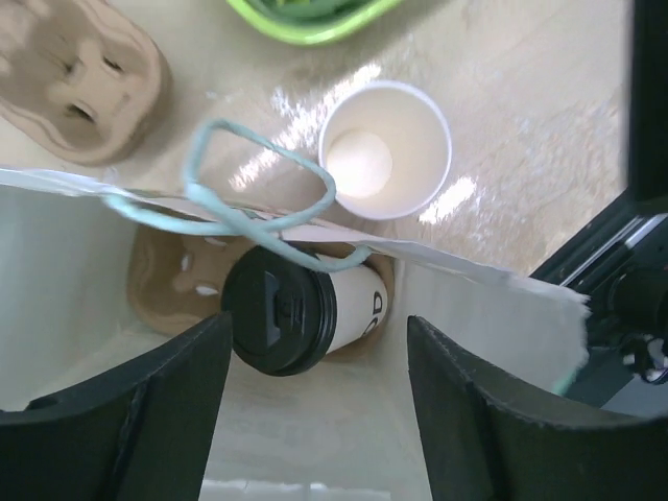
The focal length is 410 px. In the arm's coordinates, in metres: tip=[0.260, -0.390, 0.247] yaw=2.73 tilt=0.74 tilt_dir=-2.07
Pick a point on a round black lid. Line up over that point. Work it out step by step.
Round black lid: at (282, 303)
Going straight down, the gripper lands at: (310, 275)
Gap right in the image ~ -0.018 m
Gap up in the image ~ -0.019 m
Image right, in the arm's axes = (cos(yaw), sin(yaw)) = (cos(2.73), sin(2.73)) = (-0.916, 0.400)
Image up, in the arm's axes = (-sin(yaw), cos(yaw)) = (-0.400, -0.916)
Move = gap right * image right + gap up * image up = -0.018 * (-0.916, 0.400) + (-0.019) * (-0.400, -0.916) = (0.024, 0.010) m
Target = tip + move = (0.260, -0.390) + (0.024, 0.010) = (0.284, -0.380) m
Distance to move = sqrt(0.024**2 + 0.010**2) = 0.026 m
Lined up before moving (within 0.02 m)? 0.026 >= 0.02, so no
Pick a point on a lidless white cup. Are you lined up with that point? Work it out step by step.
Lidless white cup: at (392, 110)
Going straight down, the gripper lands at: (310, 275)
Gap right in the image ~ 0.062 m
Gap up in the image ~ 0.113 m
Image right, in the arm's axes = (cos(yaw), sin(yaw)) = (cos(2.73), sin(2.73)) = (-0.916, 0.400)
Image up, in the arm's axes = (-sin(yaw), cos(yaw)) = (-0.400, -0.916)
Move = gap right * image right + gap up * image up = 0.062 * (-0.916, 0.400) + 0.113 * (-0.400, -0.916) = (-0.102, -0.079) m
Target = tip + move = (0.260, -0.390) + (-0.102, -0.079) = (0.158, -0.469) m
Distance to move = sqrt((-0.102)**2 + (-0.079)**2) = 0.129 m
Lined up (within 0.02 m)? 0.129 >= 0.02, so no
